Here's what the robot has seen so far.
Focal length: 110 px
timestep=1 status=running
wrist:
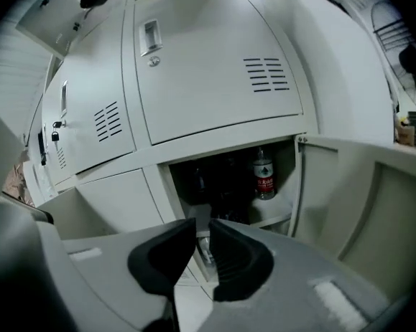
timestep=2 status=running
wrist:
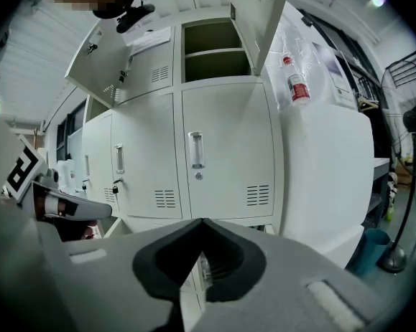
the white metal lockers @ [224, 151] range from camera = 29.7 cm.
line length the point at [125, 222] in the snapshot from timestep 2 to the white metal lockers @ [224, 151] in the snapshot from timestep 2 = 47.7 cm.
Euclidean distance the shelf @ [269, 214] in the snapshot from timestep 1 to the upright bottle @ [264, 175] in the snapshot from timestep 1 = 11.2 cm.
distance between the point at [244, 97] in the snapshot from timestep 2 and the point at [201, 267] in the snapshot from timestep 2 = 63.2 cm.
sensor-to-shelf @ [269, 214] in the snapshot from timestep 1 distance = 27.0 cm.
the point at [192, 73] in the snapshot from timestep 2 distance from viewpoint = 42.5 cm.
